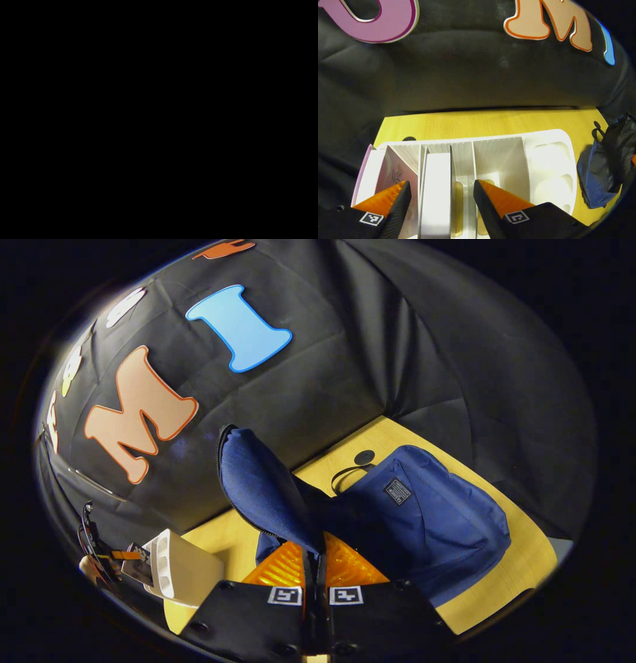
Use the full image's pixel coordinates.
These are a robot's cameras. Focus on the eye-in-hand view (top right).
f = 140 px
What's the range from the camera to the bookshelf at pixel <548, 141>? Roughly 21.8 centimetres from the viewpoint.
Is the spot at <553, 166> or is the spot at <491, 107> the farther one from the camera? I'd go with the spot at <491, 107>.
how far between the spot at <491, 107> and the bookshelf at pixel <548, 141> That's roughly 27.2 centimetres.
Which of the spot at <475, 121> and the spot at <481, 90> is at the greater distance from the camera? The spot at <475, 121> is more distant.
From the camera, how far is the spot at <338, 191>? Roughly 25.4 centimetres.
